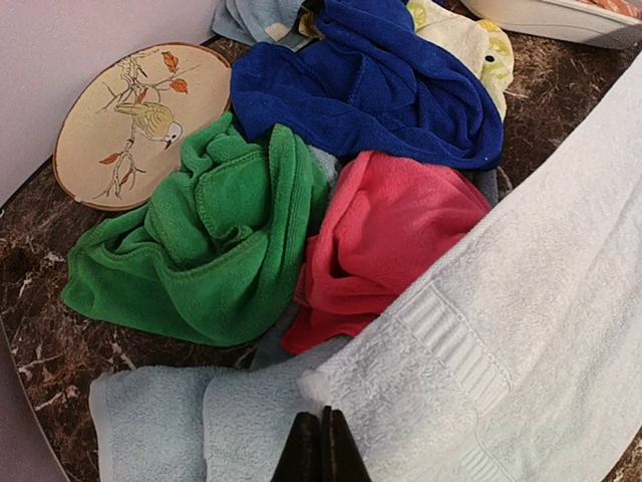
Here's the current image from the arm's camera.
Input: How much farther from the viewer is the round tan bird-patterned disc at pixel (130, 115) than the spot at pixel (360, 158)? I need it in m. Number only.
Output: 0.07
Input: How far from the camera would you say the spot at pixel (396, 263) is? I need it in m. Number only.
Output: 0.17
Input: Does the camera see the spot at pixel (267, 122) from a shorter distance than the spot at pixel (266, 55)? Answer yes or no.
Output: yes
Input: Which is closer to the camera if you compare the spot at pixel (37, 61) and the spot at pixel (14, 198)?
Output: spot at pixel (37, 61)
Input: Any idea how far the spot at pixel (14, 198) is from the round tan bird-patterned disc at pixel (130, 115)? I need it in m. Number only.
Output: 0.18
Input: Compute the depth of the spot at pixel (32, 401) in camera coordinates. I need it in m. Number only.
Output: 0.23
